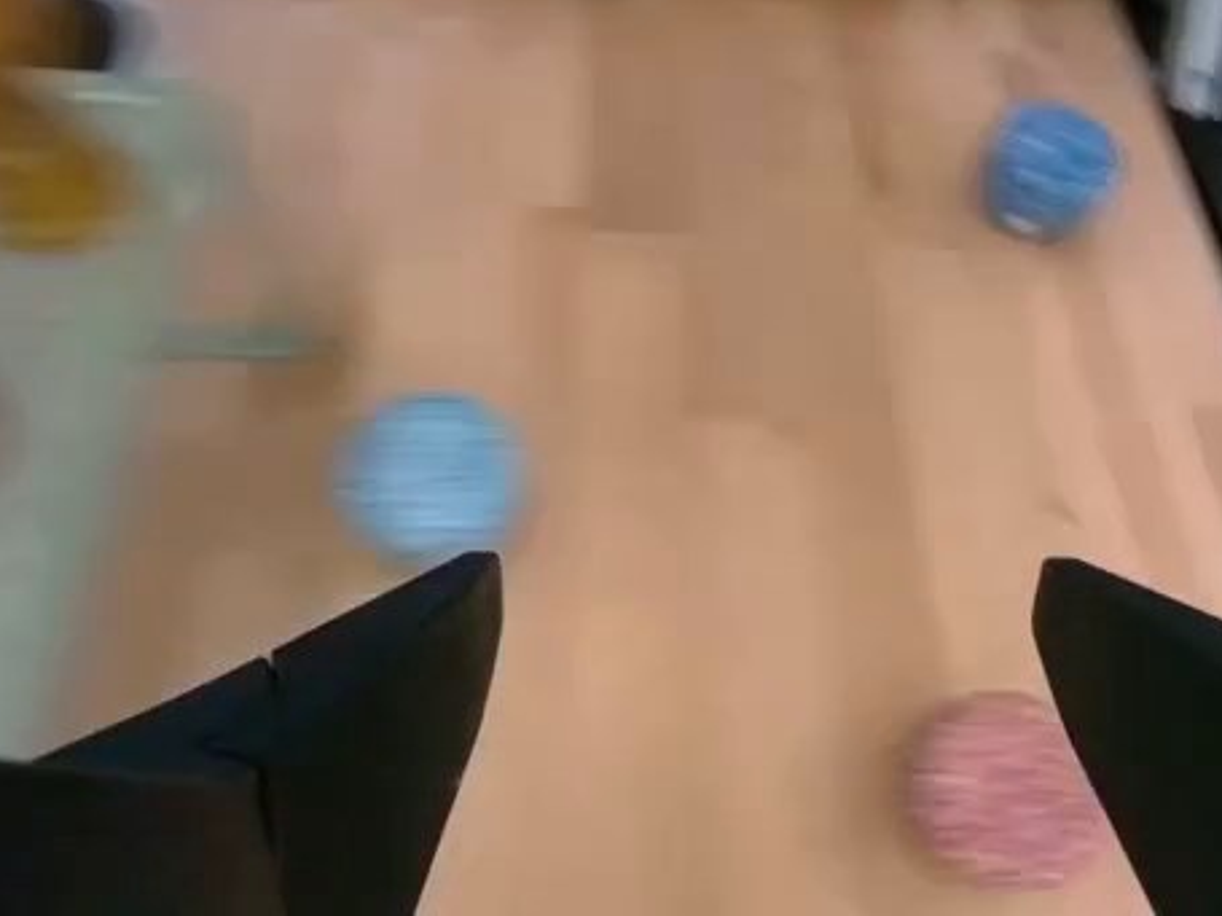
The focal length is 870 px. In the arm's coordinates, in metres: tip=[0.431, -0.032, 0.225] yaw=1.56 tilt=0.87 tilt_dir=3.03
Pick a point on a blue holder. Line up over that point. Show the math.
Blue holder: at (433, 474)
Where the gripper would land: (648, 808)
Gap right in the image ≈ -0.080 m
Gap up in the image ≈ 0.104 m
Image right, in the arm's axes = (cos(yaw), sin(yaw)) = (cos(1.56), sin(1.56)) = (0.011, 1.000)
Image up, in the arm's axes = (-sin(yaw), cos(yaw)) = (-1.000, 0.011)
Move = gap right · image right + gap up · image up = -0.080 · (0.011, 1.000) + 0.104 · (-1.000, 0.011) = (-0.105, -0.079) m
Goal = tip + move = (0.431, -0.032) + (-0.105, -0.079) = (0.326, -0.111) m
Distance to move = √((-0.105)² + (-0.079)²) = 0.131 m
Lined up already (within 0.02 m)? 0.131 ≥ 0.02, so no
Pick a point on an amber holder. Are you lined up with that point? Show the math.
Amber holder: at (36, 178)
Where the gripper would land: (648, 808)
Gap right in the image ≈ -0.162 m
Gap up in the image ≈ 0.123 m
Image right, in the arm's axes = (cos(yaw), sin(yaw)) = (cos(1.56), sin(1.56)) = (0.011, 1.000)
Image up, in the arm's axes = (-sin(yaw), cos(yaw)) = (-1.000, 0.011)
Move = gap right · image right + gap up · image up = -0.162 · (0.011, 1.000) + 0.123 · (-1.000, 0.011) = (-0.125, -0.161) m
Goal = tip + move = (0.431, -0.032) + (-0.125, -0.161) = (0.306, -0.193) m
Distance to move = √((-0.125)² + (-0.161)²) = 0.204 m
Lined up (within 0.02 m)? 0.204 ≥ 0.02, so no
